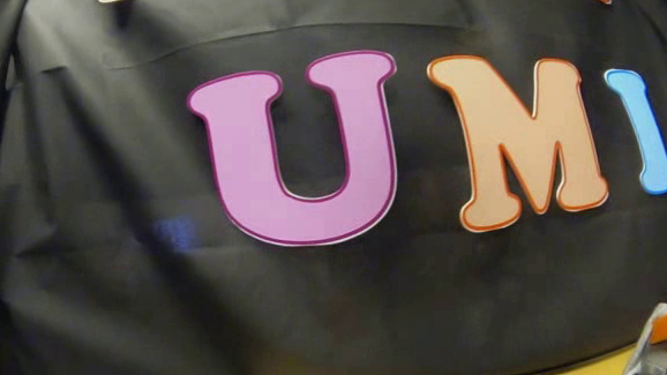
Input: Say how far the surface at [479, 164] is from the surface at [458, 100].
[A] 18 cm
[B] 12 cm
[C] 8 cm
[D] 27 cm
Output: [B] 12 cm
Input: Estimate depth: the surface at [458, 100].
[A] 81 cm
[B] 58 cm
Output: [B] 58 cm
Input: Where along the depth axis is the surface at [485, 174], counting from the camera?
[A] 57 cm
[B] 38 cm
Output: [A] 57 cm
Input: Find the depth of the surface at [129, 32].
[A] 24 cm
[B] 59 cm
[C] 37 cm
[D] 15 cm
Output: [B] 59 cm
